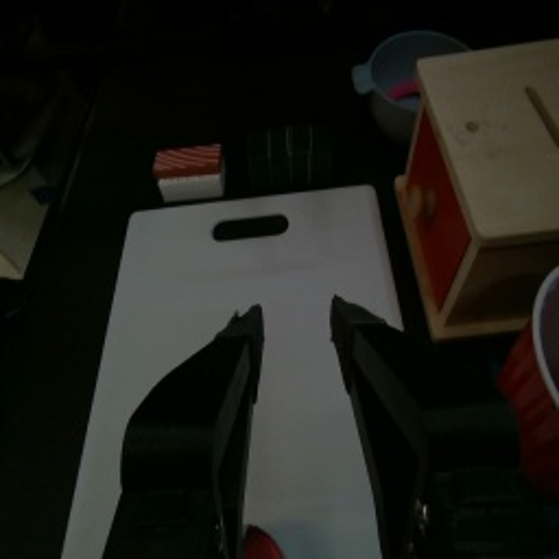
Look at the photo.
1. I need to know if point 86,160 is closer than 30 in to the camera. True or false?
True.
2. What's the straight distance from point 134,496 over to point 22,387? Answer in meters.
approx 0.314 m
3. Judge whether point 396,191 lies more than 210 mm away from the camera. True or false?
True.
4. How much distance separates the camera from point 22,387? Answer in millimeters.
Depth: 307 mm.
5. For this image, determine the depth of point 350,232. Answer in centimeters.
The camera is 35.0 cm from point 350,232.
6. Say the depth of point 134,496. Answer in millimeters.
70 mm.
